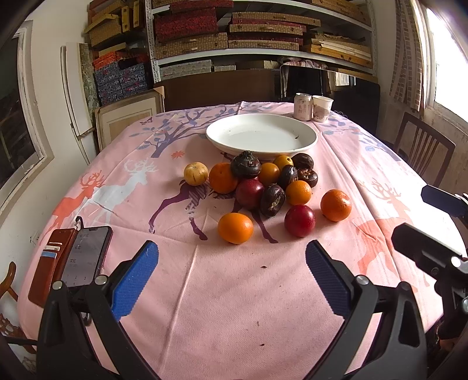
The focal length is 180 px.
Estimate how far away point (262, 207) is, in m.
0.220
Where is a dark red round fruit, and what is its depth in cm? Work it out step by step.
Location: (299, 219)
Edge pixels: (290, 233), (310, 208)
Span in the image = √((310 − 290)² + (233 − 208)²) = 32 px
Physical span ≈ 3.7 cm
Distance from the camera = focal length × physical span ÷ span in the image = 180 × 3.7 ÷ 32 = 20.8 cm
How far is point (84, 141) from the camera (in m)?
1.058
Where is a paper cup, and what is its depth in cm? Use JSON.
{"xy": [322, 104], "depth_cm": 47.7}
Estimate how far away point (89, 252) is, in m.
0.180
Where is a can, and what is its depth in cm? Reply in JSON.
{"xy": [303, 100], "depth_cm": 49.4}
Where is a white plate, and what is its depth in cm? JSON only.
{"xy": [270, 136], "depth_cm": 42.0}
